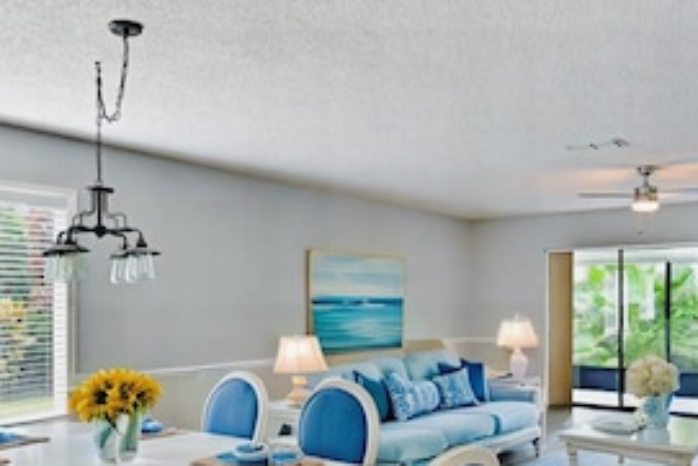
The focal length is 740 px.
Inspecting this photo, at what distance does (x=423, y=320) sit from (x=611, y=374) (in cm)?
275

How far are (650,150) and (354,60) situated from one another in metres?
2.86

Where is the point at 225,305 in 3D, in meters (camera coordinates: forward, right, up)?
(5.92, -1.01, -0.60)

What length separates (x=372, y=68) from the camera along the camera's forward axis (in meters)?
3.53

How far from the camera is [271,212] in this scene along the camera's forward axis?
646cm

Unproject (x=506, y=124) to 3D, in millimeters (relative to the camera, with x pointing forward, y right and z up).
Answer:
(4606, 951, 637)

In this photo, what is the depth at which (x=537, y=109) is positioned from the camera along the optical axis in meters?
4.27

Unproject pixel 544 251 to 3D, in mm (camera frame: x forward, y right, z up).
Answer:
(9064, 2372, -256)

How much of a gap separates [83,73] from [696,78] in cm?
294

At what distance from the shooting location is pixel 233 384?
12.0 feet

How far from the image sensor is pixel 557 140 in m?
5.01

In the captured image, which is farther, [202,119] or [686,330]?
[686,330]

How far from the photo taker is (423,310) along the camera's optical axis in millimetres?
8570

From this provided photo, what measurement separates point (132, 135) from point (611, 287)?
6.44m

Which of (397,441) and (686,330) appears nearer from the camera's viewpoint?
(397,441)

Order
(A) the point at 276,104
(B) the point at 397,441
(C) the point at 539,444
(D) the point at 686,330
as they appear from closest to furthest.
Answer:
(A) the point at 276,104, (B) the point at 397,441, (C) the point at 539,444, (D) the point at 686,330

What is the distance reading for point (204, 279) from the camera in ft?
18.8

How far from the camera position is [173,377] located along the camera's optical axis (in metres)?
5.40

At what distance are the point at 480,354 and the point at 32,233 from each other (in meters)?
6.17

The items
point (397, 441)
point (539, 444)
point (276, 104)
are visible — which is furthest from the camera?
point (539, 444)

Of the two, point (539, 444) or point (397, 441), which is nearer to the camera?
point (397, 441)

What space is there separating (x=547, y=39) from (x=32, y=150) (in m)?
3.21

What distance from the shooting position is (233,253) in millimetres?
6026
